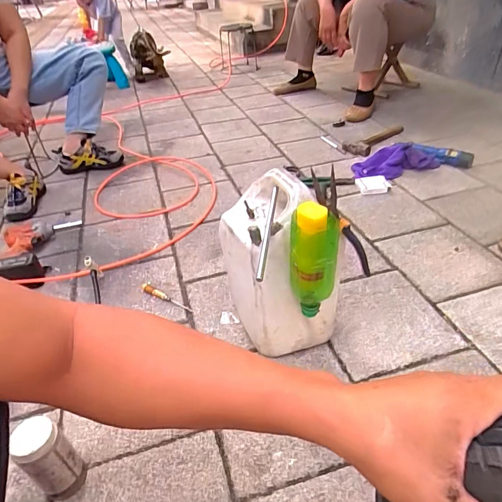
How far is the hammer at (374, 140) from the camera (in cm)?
153.5
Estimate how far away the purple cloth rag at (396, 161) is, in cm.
132.2
